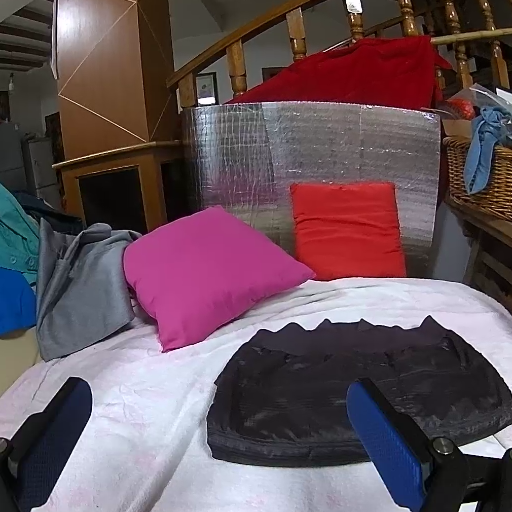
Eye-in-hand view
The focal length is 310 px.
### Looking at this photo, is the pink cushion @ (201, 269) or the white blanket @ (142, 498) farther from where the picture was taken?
the pink cushion

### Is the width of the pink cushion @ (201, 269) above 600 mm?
no

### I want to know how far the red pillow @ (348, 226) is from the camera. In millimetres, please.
around 1010 mm

